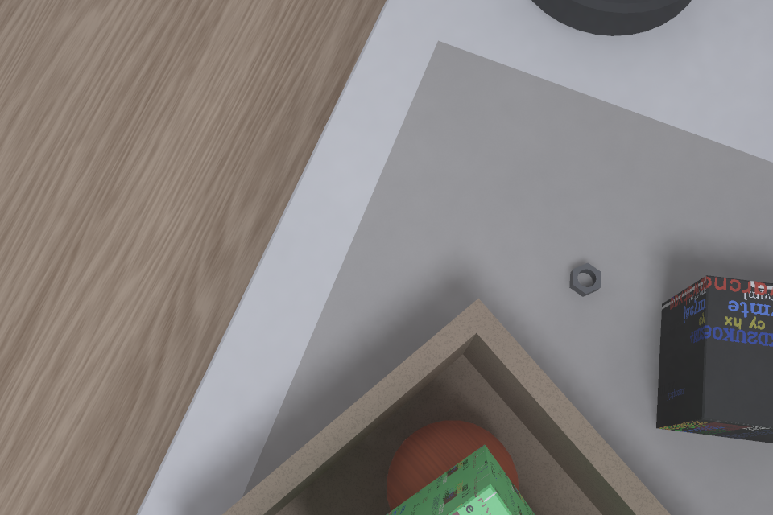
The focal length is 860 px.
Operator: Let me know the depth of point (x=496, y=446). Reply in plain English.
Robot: The depth of point (x=496, y=446) is 16.7 inches.
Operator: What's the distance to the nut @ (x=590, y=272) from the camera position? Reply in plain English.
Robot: The z-distance from the camera to the nut @ (x=590, y=272) is 19.5 inches.
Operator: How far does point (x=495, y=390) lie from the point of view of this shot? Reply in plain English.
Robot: Point (x=495, y=390) has a depth from the camera of 18.8 inches.
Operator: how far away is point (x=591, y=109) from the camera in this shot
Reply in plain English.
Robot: The z-distance from the camera to point (x=591, y=109) is 20.8 inches.
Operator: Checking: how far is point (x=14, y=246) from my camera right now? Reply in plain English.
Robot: From the lens, point (x=14, y=246) is about 50.7 inches away.
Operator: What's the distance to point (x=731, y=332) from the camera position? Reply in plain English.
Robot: Looking through the camera, point (x=731, y=332) is about 16.5 inches away.
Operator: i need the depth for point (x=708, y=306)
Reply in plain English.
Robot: From the lens, point (x=708, y=306) is about 16.6 inches away.
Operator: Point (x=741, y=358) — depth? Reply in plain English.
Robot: Point (x=741, y=358) has a depth from the camera of 16.4 inches.
